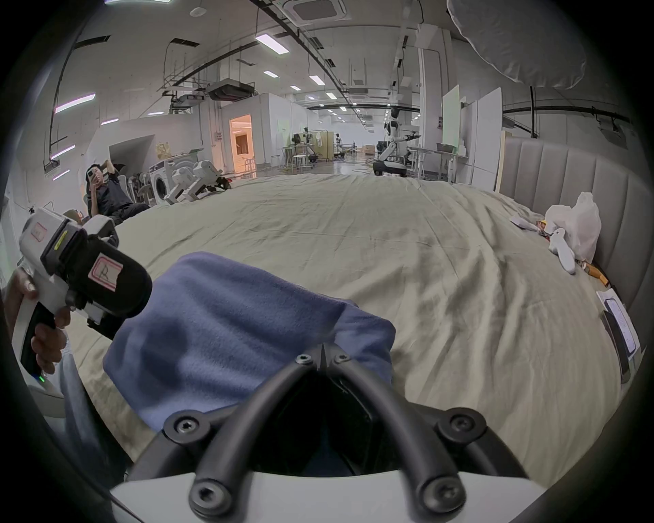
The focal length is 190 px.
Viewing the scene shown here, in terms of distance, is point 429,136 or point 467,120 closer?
point 467,120

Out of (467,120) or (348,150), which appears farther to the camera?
(348,150)

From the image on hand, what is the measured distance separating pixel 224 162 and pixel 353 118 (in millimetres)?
5118

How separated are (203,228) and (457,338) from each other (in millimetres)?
487

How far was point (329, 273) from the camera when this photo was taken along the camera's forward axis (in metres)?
0.229

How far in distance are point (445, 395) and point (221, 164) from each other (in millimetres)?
8307

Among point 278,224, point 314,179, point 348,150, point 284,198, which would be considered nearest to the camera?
point 278,224

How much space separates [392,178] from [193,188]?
0.938 meters

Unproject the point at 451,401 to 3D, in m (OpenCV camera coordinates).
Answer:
(0.090, 0.101, 0.097)

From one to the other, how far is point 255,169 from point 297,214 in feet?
23.274

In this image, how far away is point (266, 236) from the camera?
1.055ft

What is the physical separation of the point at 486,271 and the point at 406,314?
165 mm

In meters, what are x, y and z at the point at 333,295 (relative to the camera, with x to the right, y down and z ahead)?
(0.006, 0.035, 0.197)

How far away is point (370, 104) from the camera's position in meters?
5.121

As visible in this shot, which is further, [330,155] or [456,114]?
[330,155]

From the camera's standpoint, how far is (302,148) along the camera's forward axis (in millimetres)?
5673

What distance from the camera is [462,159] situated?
2.796 metres

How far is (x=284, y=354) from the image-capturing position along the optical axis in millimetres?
118

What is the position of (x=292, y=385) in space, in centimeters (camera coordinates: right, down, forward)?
(-1.3, 4.7, 6.3)

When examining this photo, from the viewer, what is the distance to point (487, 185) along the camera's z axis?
1.962m

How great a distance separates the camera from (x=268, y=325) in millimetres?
119

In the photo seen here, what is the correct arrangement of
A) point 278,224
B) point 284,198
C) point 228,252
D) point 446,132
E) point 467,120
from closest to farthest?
point 228,252
point 278,224
point 284,198
point 467,120
point 446,132

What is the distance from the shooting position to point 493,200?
58.9cm
